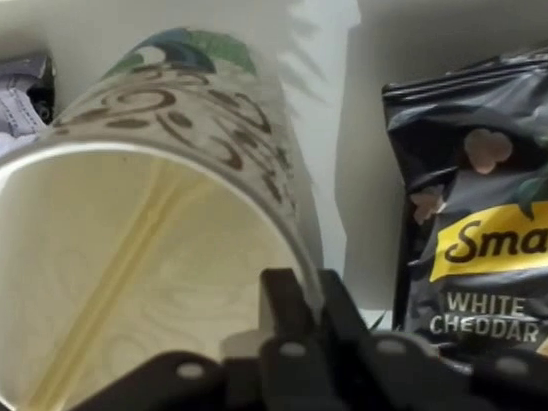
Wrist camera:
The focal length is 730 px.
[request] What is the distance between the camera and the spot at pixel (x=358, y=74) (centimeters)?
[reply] ~29.6 centimeters.
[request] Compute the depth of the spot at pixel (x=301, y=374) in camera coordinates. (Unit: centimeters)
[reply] ~12.1 centimeters.
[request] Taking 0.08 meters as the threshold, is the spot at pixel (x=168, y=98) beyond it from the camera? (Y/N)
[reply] Y.
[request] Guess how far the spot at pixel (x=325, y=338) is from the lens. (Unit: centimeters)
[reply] ~13.9 centimeters.
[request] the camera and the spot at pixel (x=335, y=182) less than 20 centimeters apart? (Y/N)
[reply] N.
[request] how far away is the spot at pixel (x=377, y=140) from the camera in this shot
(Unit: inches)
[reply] ~12.2 inches.
